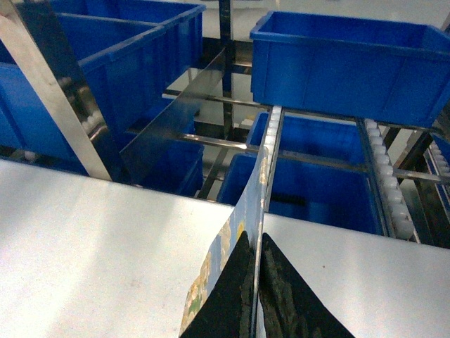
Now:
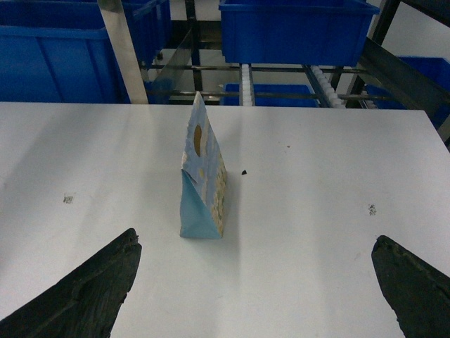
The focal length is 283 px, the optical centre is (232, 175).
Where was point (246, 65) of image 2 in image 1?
[278, 110]
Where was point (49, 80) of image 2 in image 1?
[5, 123]
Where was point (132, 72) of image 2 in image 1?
[80, 144]
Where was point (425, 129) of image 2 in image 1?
out of view
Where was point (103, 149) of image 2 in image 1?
[19, 256]
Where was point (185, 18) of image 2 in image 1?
[218, 36]
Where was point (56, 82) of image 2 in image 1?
[14, 127]
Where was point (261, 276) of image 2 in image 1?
out of view
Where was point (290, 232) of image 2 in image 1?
out of view
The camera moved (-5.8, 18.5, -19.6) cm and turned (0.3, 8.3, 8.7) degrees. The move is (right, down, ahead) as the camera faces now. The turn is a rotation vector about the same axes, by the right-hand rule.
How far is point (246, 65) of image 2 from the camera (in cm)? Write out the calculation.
In image 1: (278, 110)
Lens distortion: small
With the camera's turn undone = (278, 110) rotated by (-0.3, -8.3, -8.7) degrees = (227, 109)
Shift in y = 109 - 65 = 44 px
Pixels from centre = 109 - 175 = -66 px
Depth = (focal length * move down - pixels from centre * move ahead) / shift = (283 * 18.5 - (-66) * (-19.6)) / 44 = (5235.5 - 1293.6) / 44 = 3941.9 / 44 = 89.6 cm
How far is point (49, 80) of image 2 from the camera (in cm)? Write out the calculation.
In image 1: (5, 123)
Lens distortion: small
With the camera's turn undone = (5, 123) rotated by (-0.3, -8.3, -8.7) degrees = (-78, 160)
Shift in x = -78 - 49 = -127 px
Pixels from centre = -78 - 232 = -310 px
Depth = (focal length * move right - pixels from centre * move ahead) / shift = (283 * (-5.8) - (-310) * (-19.6)) / (-127) = (-1641.4 - 6076) / (-127) = -7717.4 / (-127) = 60.8 cm
